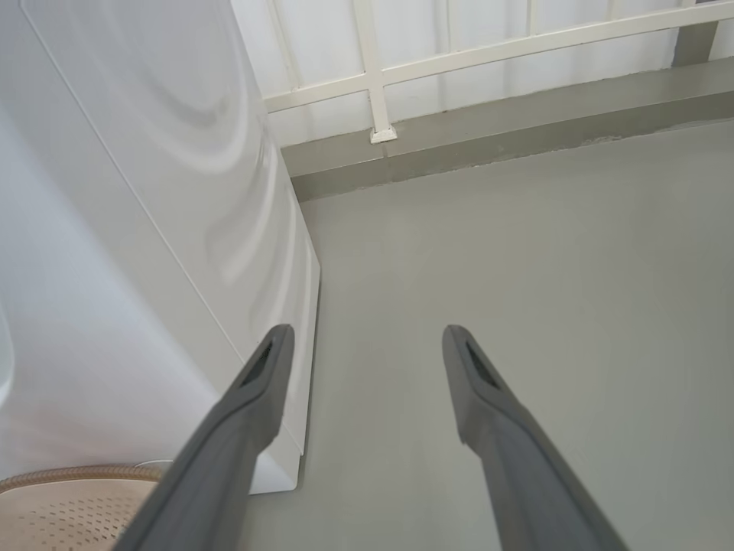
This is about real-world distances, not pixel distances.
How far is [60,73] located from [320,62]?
3.226 feet

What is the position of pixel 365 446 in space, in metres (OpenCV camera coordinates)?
(-0.004, 0.224, 0.474)

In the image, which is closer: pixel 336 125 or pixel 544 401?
pixel 544 401

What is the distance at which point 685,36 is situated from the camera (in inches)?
43.61

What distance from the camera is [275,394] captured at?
0.278 ft

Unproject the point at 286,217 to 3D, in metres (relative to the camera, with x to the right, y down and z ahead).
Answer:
(-0.130, -0.090, 0.598)

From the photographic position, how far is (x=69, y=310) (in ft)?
0.749

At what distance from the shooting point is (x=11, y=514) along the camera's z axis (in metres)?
0.366

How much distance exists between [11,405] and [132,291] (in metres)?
0.195

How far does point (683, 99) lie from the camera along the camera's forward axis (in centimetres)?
94.1

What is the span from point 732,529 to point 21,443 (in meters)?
0.693

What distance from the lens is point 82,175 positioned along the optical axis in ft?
0.655

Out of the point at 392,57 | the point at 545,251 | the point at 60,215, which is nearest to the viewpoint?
the point at 60,215

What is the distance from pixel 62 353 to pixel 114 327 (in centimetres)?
5.6

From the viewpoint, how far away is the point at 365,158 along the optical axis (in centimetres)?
103.8

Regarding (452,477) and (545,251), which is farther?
(545,251)

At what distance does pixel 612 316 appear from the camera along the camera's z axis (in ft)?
1.847

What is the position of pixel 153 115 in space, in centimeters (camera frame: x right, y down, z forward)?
(-15.8, -11.8, 27.8)

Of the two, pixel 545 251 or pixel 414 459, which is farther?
pixel 545 251

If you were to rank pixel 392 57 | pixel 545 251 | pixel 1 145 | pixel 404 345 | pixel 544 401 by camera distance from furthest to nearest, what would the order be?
pixel 392 57, pixel 545 251, pixel 404 345, pixel 544 401, pixel 1 145

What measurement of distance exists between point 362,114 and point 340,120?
0.068m

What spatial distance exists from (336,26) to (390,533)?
1.121 meters

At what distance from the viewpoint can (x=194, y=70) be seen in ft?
1.195
